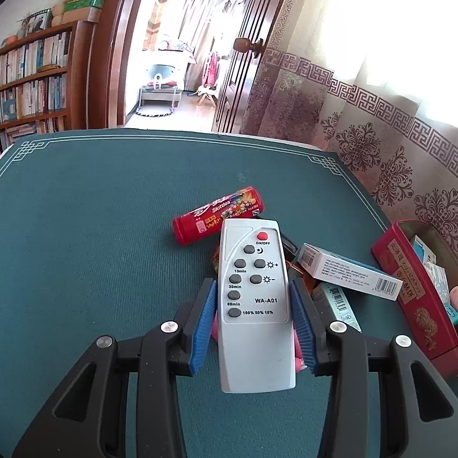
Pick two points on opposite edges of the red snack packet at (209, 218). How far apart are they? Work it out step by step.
True span ~ 9.1 cm
Edge pixels: (174, 234), (260, 197)
Apparent span = sqrt((260 - 174)**2 + (234 - 197)**2) = 94 px
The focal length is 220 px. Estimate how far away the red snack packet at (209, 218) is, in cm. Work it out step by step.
Depth = focal length * true span / apparent span = 220 * 9.1 / 94 = 21.3 cm
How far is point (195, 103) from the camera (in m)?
3.243
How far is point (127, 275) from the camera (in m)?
0.184
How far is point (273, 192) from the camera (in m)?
0.338
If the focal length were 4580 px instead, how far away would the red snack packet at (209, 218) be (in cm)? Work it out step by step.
Depth = focal length * true span / apparent span = 4580 * 9.1 / 94 = 443.4 cm
